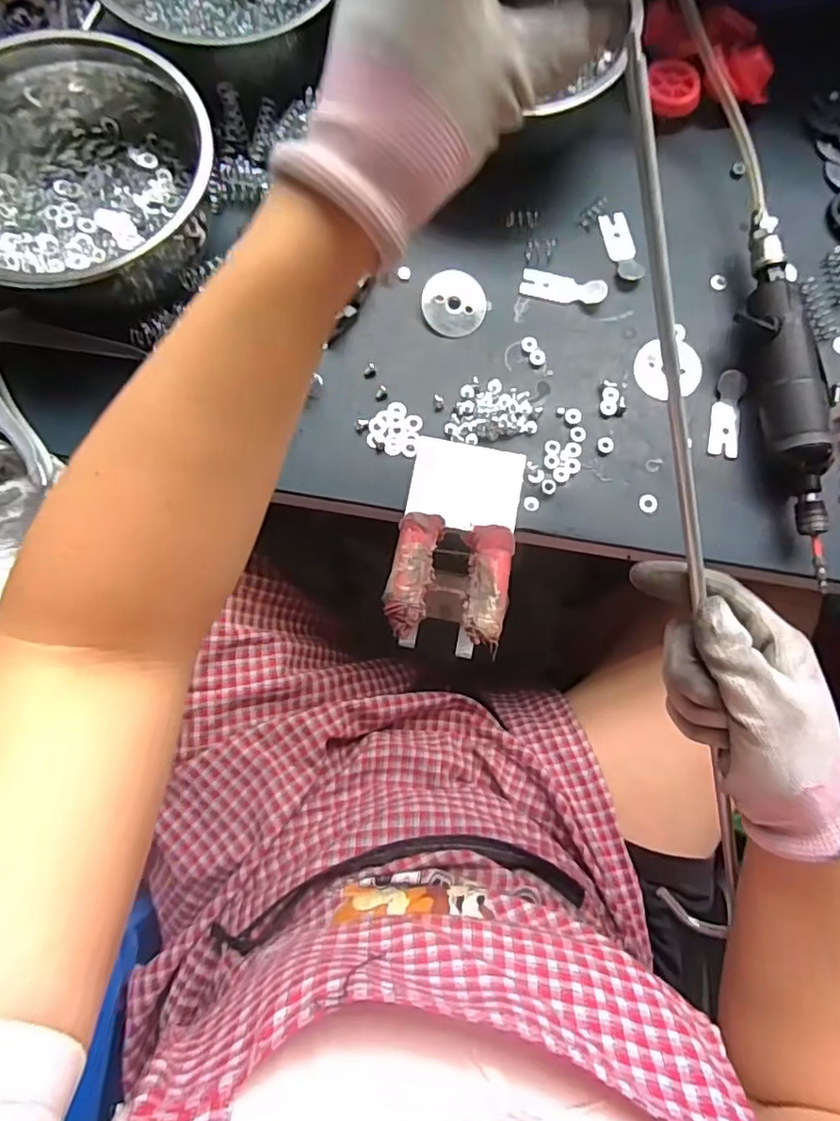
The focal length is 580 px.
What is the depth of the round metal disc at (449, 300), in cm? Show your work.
Opposite edges: (453, 269), (453, 339)
Real span ≈ 5.1 cm
Apparent span = 339 - 269 = 70 px
Distance from the camera = focal length × real span / apparent span = 580 × 5.1 / 70 = 42.3 cm
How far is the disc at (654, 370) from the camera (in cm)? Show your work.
Opposite edges: (632, 371), (702, 371)
Real span ≈ 5.2 cm
Apparent span = 702 - 632 = 70 px
Distance from the camera = focal length × real span / apparent span = 580 × 5.2 / 70 = 43.1 cm
